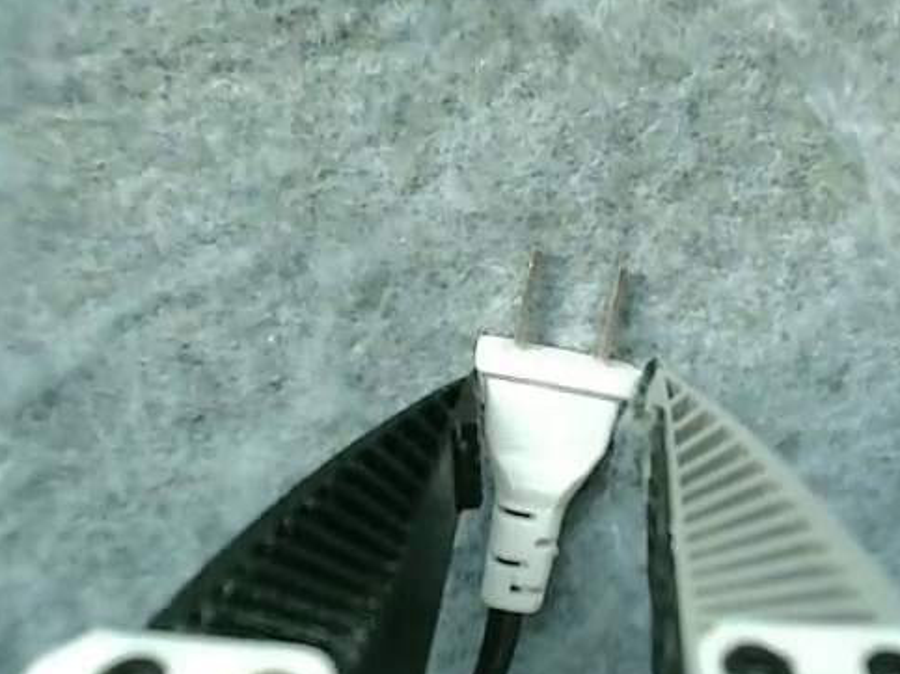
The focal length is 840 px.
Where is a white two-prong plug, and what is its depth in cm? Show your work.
Pixel: (554, 440)
Edges: (483, 435), (611, 431)
Apparent size = √((611 − 483)² + (435 − 431)²) = 128 px
Physical size ≈ 1.9 cm
Depth = focal length × physical size ÷ apparent size = 840 × 1.9 ÷ 128 = 12.5 cm
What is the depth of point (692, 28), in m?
0.121
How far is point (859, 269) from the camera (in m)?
0.127
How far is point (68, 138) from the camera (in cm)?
12.3
